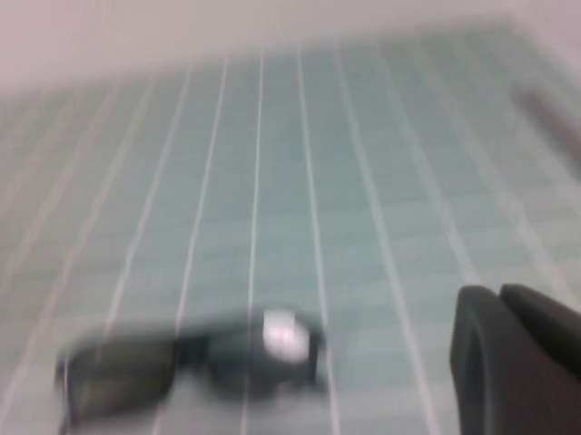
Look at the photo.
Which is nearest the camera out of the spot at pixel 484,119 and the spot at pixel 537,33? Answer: spot at pixel 484,119
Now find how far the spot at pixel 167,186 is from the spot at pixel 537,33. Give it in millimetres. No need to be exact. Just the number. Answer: 521
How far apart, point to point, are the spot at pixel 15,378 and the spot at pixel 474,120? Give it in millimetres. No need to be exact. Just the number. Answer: 469
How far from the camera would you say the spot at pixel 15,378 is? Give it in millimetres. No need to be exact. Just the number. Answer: 348
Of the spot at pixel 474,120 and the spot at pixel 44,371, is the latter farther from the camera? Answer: No
